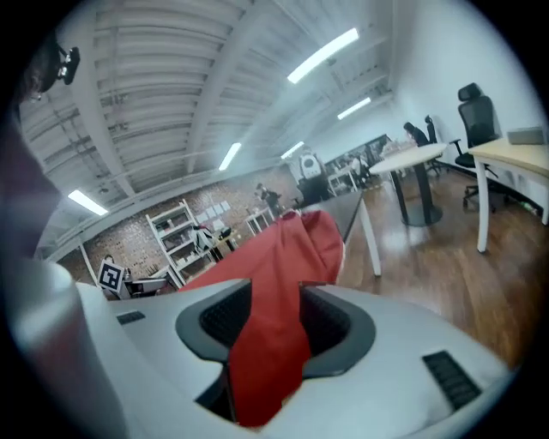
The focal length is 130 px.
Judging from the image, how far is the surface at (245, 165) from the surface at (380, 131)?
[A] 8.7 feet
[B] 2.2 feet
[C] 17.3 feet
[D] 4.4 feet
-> [C] 17.3 feet
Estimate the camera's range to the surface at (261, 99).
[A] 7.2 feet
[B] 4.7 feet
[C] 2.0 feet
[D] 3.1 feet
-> [A] 7.2 feet
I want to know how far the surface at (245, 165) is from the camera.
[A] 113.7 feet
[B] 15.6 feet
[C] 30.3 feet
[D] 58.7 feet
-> [B] 15.6 feet
